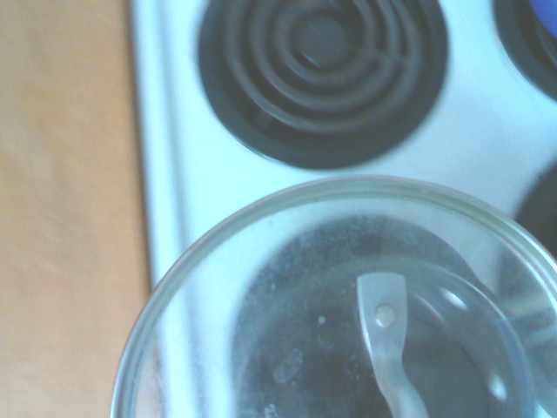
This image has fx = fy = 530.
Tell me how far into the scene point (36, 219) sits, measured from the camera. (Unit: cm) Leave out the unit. 35.5
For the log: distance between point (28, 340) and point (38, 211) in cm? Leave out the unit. 8.5
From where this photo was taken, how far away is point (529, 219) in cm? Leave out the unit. 36.7
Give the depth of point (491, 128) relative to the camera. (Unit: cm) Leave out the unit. 37.7
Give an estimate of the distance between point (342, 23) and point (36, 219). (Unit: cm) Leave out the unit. 24.6
